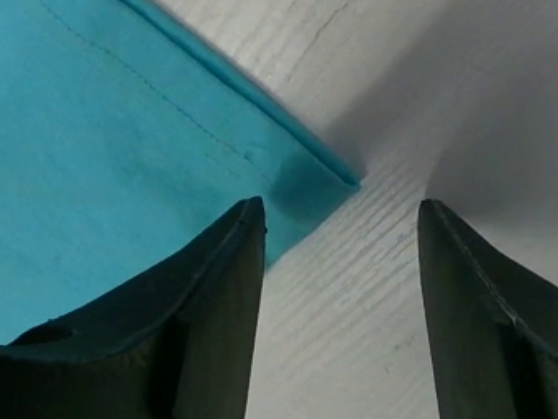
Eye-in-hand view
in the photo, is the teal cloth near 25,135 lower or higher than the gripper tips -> Higher.
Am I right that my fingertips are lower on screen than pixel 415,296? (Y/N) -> N.
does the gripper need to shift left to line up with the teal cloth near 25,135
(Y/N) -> Y.
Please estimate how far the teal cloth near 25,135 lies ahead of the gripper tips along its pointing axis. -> Approximately 0.030 meters.
